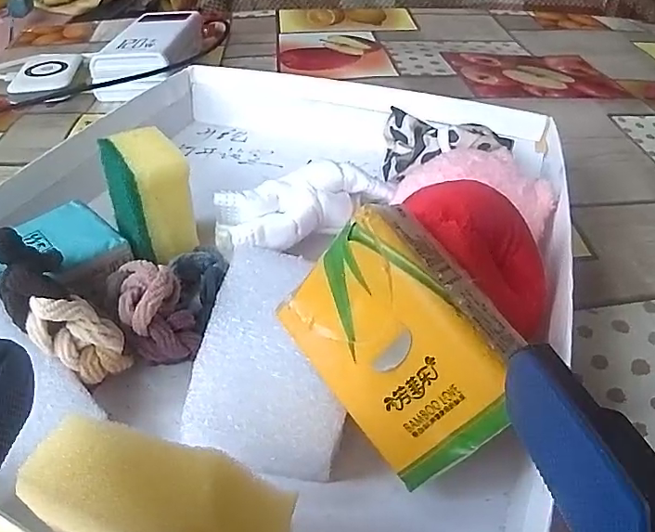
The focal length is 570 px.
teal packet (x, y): (70, 238)
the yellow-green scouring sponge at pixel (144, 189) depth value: 8 inches
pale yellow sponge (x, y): (157, 514)
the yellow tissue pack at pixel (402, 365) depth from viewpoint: 6 inches
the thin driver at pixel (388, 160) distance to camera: can't see any thin driver
